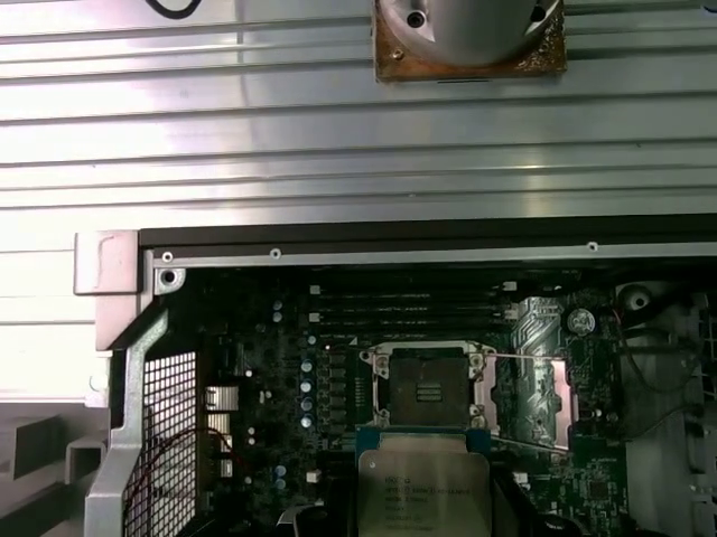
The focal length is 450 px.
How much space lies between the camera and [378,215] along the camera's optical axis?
36.5 cm

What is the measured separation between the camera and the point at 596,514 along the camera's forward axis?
1.043 ft

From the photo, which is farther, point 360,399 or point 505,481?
point 360,399

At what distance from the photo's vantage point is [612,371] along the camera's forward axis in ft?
1.062

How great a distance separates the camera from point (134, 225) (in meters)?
0.375

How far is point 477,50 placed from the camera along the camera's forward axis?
13.38 inches

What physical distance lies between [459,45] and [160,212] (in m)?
0.276

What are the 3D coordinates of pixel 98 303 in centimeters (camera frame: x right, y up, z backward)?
(-11.7, -1.3, -19.9)

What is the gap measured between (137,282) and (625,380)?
33.0 centimetres

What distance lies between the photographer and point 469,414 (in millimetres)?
324

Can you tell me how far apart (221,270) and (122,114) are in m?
0.267

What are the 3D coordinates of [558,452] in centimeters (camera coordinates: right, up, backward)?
(12.7, -11.2, -27.8)

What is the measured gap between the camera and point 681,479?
0.317m

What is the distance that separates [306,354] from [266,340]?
3.3 centimetres

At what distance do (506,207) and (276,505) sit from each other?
0.292 metres

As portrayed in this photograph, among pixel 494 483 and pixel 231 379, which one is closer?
pixel 494 483

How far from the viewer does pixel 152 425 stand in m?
0.232

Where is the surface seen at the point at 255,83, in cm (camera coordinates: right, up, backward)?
(-8.6, 16.4, -37.8)

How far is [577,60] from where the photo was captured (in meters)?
0.361

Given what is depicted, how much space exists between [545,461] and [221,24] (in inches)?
17.37

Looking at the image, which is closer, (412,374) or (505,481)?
(505,481)
